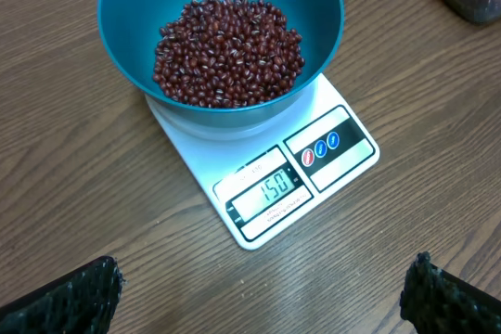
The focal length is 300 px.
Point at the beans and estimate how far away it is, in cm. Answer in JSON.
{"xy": [229, 50], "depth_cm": 23.7}
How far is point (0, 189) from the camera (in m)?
0.258
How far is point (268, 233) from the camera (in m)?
0.246
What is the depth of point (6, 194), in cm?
25.7
